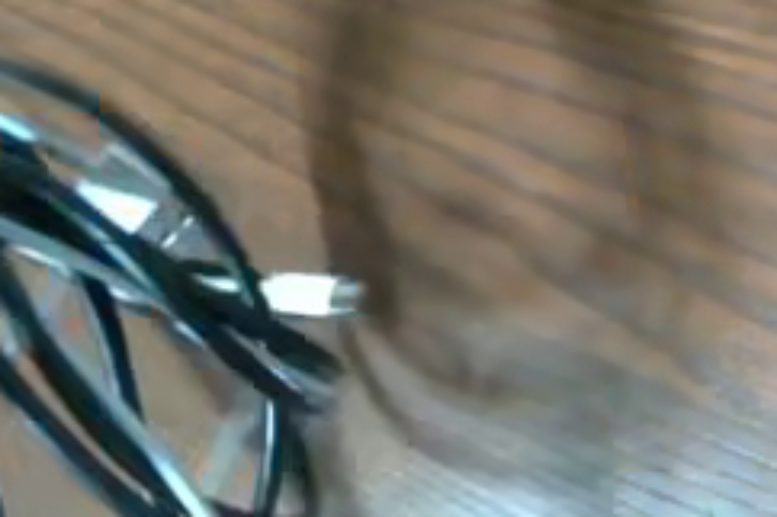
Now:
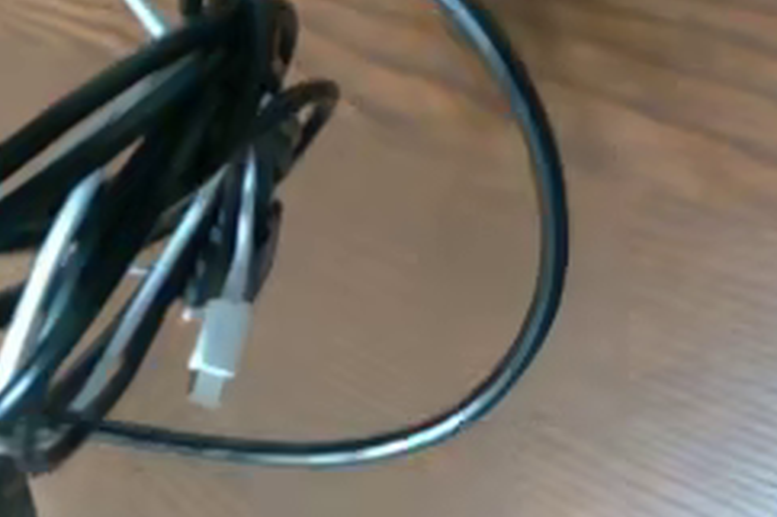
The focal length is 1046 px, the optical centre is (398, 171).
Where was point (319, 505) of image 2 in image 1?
out of view
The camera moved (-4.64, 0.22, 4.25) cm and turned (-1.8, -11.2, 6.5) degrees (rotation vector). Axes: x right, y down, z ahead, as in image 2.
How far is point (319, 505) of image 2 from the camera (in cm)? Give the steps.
Same point in image 1: out of view, so can't triangulate
Estimated depth ≈ 37.7 cm
